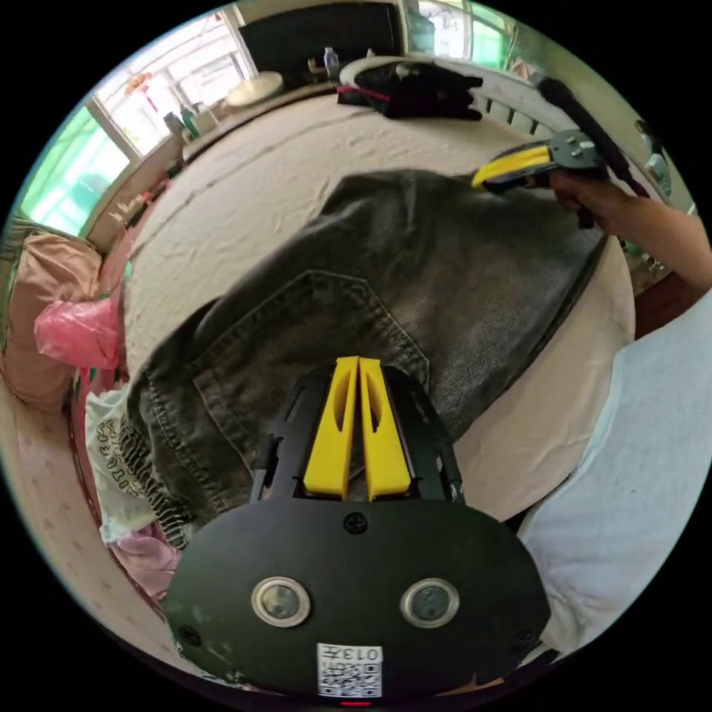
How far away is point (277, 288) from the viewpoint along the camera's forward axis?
238mm

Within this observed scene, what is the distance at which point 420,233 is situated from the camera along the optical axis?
0.244m

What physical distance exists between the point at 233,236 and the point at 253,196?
13.4cm

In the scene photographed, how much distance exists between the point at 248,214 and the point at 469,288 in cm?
46.2

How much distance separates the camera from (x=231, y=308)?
0.234m

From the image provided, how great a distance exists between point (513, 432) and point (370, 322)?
23.4cm

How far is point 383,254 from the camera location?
9.74 inches

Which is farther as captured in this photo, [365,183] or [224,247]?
[224,247]

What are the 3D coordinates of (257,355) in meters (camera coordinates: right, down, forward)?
(-0.128, -0.007, 0.242)

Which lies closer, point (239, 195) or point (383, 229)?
point (383, 229)

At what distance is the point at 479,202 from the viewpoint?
236 mm

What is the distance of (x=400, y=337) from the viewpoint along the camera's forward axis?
0.239m

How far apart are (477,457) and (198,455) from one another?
0.349 meters

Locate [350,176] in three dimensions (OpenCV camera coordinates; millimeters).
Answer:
(-15, -277, 242)

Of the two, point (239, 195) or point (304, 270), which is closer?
point (304, 270)

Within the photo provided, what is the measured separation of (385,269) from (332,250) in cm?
7.1

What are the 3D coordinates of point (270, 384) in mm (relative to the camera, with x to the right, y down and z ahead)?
(-108, 27, 236)

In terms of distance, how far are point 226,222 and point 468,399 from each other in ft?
1.883

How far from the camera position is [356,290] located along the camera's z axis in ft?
0.800

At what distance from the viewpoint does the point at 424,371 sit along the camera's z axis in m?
0.228

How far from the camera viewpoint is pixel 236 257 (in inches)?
12.91
